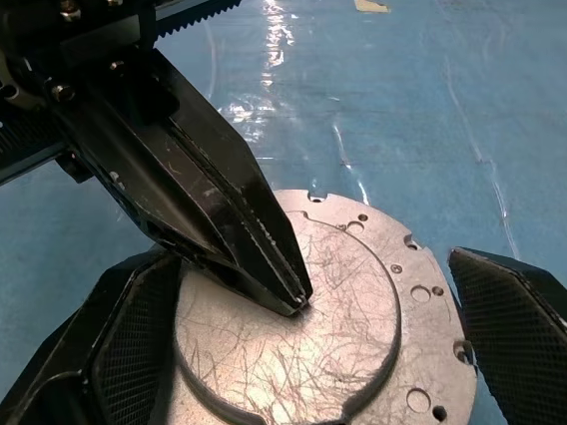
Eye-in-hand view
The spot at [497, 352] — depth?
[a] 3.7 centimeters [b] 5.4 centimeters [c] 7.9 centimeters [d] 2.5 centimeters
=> c
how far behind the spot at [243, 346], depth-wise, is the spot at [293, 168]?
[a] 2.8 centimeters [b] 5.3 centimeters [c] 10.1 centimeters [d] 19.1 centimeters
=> c
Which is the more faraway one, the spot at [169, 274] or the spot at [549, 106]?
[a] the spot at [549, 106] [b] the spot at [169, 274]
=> a
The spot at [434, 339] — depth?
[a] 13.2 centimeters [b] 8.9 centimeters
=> b
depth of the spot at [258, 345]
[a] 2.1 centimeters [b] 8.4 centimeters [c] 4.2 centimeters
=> b
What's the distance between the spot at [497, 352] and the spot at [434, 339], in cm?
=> 1.4 centimeters.
